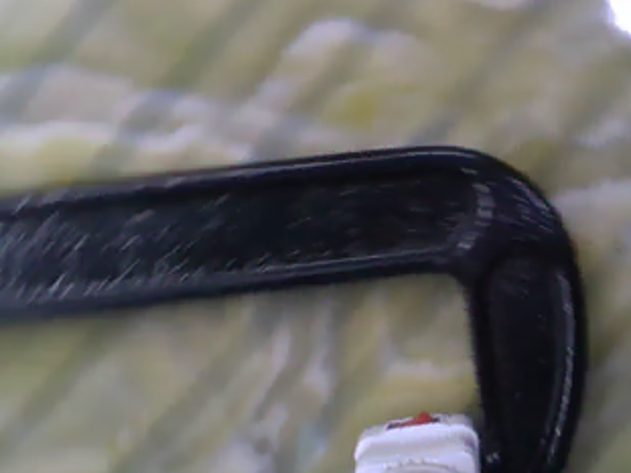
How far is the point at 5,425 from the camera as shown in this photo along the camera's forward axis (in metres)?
0.356

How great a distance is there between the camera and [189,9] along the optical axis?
13.89 inches

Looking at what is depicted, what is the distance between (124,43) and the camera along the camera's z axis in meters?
0.354

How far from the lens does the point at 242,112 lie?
0.344 m

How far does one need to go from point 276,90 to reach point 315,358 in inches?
3.94

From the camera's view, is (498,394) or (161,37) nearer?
(498,394)

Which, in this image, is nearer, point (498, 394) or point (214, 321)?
point (498, 394)

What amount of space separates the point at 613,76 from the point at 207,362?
0.602 feet

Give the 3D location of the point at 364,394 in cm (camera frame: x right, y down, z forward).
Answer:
(1.8, 5.8, 33.7)

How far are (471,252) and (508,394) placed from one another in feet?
0.170

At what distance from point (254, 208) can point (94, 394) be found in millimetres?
92

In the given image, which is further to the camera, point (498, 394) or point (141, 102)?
point (141, 102)

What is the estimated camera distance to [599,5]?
331 mm

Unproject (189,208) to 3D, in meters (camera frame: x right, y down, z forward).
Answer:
(-0.045, -0.010, 0.338)

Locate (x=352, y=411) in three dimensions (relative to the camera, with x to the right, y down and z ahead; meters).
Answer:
(0.013, 0.064, 0.337)

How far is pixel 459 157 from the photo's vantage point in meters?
0.324

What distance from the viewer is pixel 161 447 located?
0.347 metres

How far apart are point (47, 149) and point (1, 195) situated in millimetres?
23

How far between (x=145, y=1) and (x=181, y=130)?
0.173ft

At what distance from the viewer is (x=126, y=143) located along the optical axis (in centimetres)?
35.2

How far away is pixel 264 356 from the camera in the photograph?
343 mm
